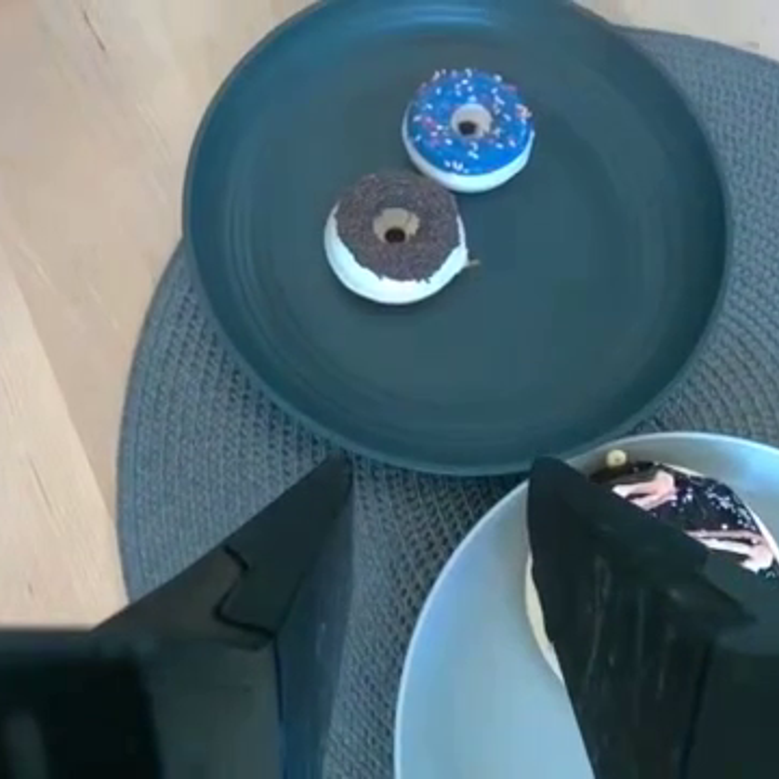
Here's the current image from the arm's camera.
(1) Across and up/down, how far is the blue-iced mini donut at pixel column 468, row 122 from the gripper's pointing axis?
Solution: The gripper should go 1.0 inches right and 2.3 inches up.
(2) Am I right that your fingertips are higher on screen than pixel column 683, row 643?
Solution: Yes.
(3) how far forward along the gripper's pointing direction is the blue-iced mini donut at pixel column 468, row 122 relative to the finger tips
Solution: The blue-iced mini donut at pixel column 468, row 122: 7.6 inches.
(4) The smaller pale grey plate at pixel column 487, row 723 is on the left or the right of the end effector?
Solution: The answer is right.
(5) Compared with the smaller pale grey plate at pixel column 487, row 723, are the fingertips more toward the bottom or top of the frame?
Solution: The fingertips are closer to the top edge than the smaller pale grey plate at pixel column 487, row 723.
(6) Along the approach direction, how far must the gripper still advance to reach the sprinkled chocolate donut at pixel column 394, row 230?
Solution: Around 6.4 inches to go.
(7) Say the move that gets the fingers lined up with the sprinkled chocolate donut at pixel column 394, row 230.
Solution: Jog 0.2 inches left and 0.8 inches up.
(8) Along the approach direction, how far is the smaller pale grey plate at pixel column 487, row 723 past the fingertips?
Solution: 3.1 inches or so.
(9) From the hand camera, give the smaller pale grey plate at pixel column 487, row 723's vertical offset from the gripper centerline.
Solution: 4.9 inches down in the wrist view.
